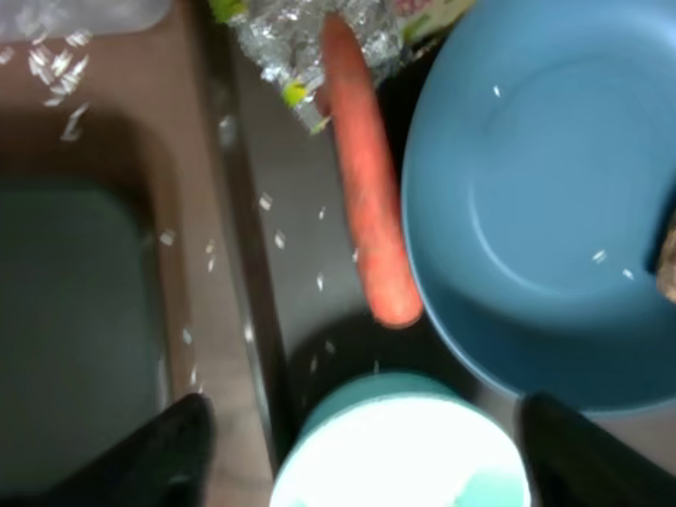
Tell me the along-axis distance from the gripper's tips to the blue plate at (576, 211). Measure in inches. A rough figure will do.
approximately 6in

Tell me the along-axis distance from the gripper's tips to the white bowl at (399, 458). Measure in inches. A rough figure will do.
approximately 4in

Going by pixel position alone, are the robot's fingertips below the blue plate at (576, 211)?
yes

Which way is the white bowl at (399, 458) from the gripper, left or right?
right

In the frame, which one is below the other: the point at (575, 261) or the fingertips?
the fingertips

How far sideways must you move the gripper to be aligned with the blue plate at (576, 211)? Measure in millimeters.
106mm right

